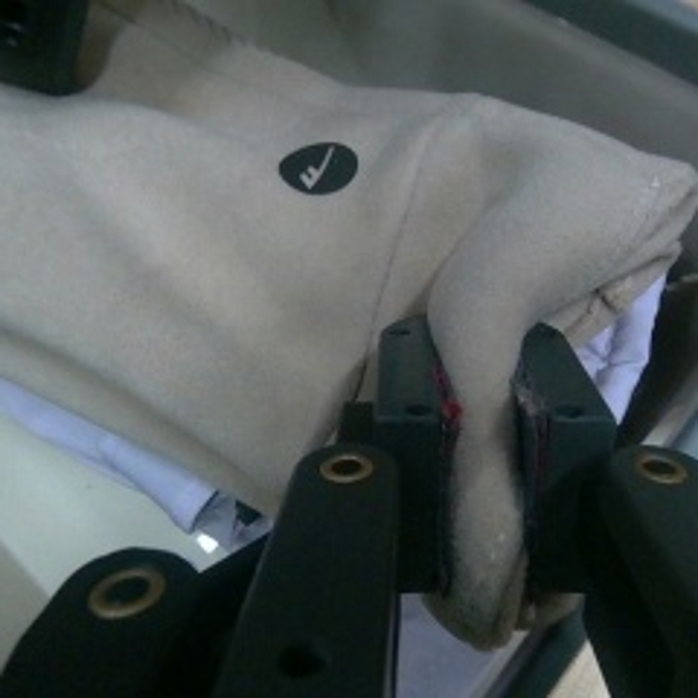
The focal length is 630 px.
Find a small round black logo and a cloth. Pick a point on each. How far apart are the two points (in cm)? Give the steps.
Small round black logo: at (318, 167), depth ≈ 12.5 cm
Cloth: at (161, 239), depth ≈ 11.8 cm
Gap across the image ≈ 3.2 cm
Depth gap = 12.5 - 11.8 = 0.7 cm
Distance = √(gap across the image² + depth gap²) = √(3.2² + 0.7²) = 3.3 cm
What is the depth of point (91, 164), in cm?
12.4
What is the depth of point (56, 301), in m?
0.112
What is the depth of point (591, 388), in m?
0.079
